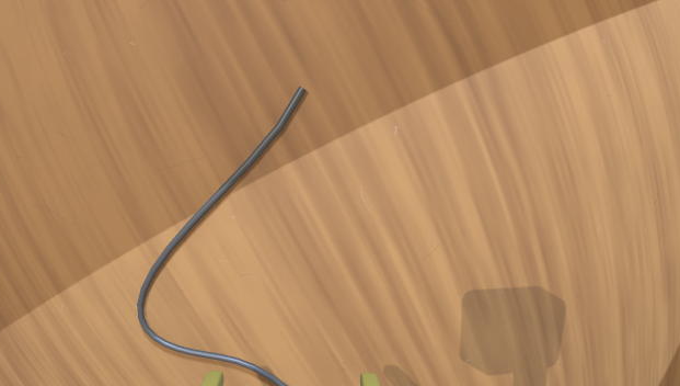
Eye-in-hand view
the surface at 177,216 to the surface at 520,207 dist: 145 mm
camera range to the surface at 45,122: 141 mm
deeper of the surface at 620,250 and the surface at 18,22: the surface at 620,250
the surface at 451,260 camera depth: 161 mm
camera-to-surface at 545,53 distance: 144 mm
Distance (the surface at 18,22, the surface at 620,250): 318 mm
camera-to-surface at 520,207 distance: 158 mm
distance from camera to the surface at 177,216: 153 mm
